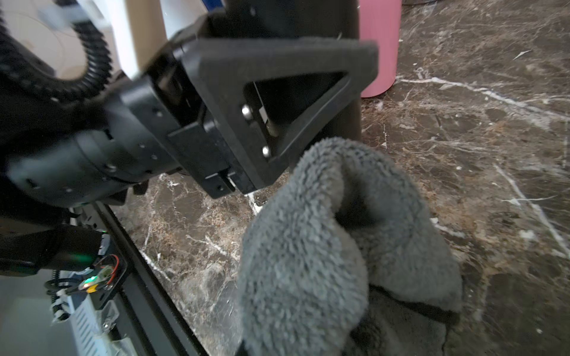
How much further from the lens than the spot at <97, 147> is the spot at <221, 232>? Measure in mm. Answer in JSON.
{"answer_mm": 175}
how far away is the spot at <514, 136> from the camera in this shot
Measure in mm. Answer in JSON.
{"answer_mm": 193}
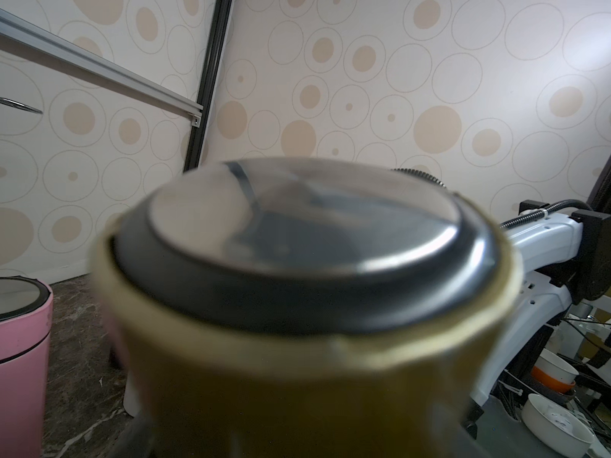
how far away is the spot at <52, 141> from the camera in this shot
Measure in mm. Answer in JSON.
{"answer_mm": 463}
